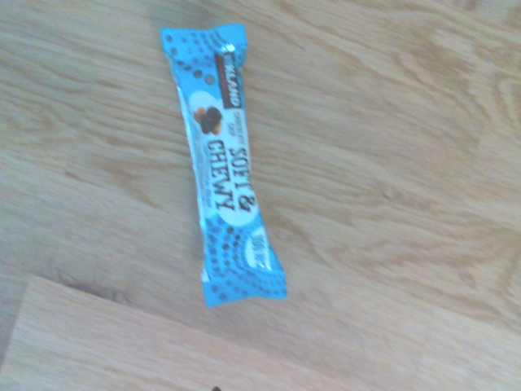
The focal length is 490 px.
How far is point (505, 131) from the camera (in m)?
0.271
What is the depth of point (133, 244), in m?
0.253
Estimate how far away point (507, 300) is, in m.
0.268
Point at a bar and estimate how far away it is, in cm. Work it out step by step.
Pixel: (228, 165)
Endpoints: (202, 30), (246, 296)
Apparent size = √((246 − 202)² + (296 − 30)²) = 270 px
Physical size ≈ 13.2 cm
Distance from the camera = focal length × physical size ÷ apparent size = 490 × 13.2 ÷ 270 = 24.0 cm
